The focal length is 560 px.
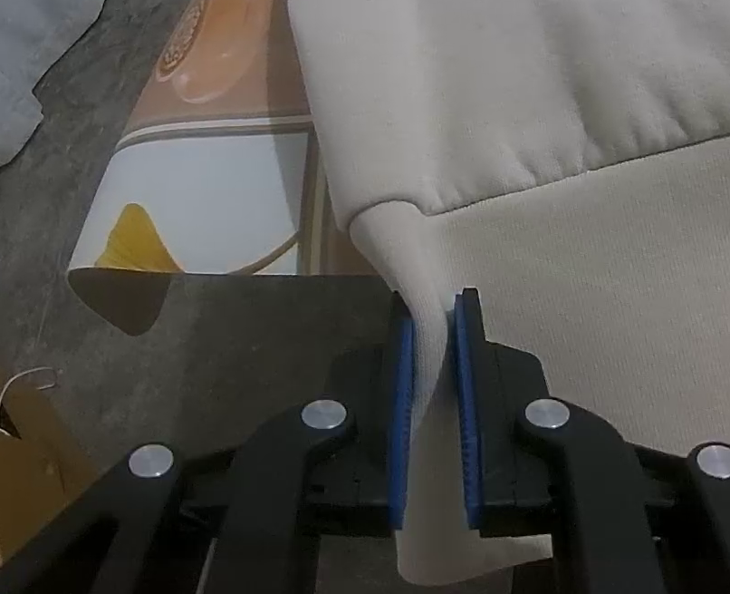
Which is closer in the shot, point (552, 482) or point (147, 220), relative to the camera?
point (552, 482)

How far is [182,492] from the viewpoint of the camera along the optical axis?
0.242 feet

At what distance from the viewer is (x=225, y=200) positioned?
158 millimetres

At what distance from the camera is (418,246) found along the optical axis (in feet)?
0.404

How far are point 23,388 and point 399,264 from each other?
2.794 feet

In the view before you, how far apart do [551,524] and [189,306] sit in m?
0.745

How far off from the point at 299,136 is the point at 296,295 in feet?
1.855

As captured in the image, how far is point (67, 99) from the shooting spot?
1.116 metres

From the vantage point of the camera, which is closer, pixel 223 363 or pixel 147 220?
pixel 147 220

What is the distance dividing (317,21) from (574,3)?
0.074 m

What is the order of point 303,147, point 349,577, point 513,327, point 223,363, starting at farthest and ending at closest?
point 223,363 → point 349,577 → point 303,147 → point 513,327

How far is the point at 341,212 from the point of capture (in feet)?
0.428

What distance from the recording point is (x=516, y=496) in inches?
2.83

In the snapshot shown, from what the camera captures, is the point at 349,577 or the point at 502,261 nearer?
the point at 502,261

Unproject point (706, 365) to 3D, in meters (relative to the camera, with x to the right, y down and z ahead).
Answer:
(0.072, 0.018, 0.104)

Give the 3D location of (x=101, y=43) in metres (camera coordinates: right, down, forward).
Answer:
(-0.679, -0.584, 1.170)

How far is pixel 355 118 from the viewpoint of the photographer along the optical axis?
5.28 inches

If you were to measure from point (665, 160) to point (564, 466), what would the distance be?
0.264 feet

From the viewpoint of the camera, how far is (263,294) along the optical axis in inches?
28.86

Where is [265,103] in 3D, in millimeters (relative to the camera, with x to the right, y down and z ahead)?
(-32, -58, 163)

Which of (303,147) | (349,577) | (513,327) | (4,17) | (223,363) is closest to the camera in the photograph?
(513,327)

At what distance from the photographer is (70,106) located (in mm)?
1098
